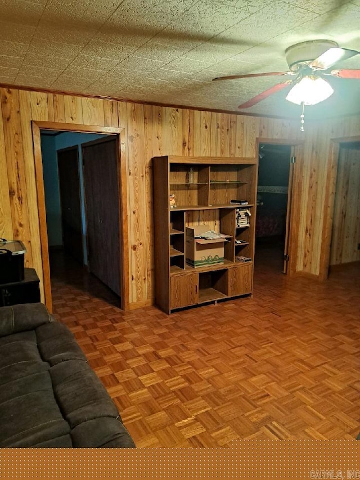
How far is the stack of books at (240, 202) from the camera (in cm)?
400.4
